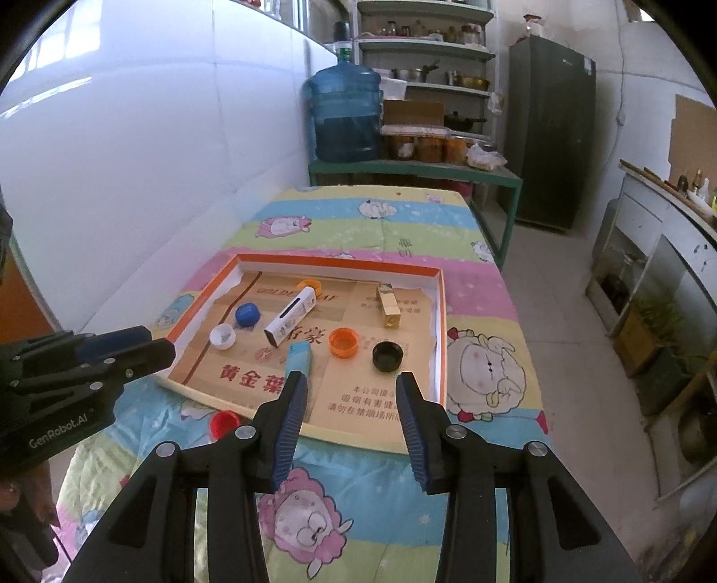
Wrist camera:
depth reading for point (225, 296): 358 mm
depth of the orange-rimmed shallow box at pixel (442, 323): 279 mm
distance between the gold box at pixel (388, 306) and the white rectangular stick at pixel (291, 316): 107 mm
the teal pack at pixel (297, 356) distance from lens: 264 mm
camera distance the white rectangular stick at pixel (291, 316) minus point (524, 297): -845 mm
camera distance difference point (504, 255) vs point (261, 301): 715 mm
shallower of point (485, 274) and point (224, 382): point (224, 382)
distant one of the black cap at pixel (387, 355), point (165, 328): point (165, 328)
